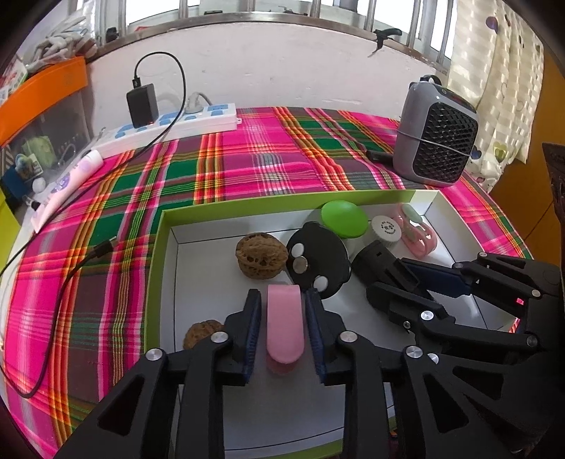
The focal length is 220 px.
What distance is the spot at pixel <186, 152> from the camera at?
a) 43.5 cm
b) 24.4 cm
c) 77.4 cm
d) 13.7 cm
b
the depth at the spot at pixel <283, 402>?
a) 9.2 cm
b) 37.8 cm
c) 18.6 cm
a
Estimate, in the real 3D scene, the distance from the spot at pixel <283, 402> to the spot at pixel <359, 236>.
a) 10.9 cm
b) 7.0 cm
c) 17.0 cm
a
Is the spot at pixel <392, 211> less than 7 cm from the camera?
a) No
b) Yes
a
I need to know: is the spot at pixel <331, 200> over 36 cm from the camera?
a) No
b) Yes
a
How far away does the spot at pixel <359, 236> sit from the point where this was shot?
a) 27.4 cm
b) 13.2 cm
b
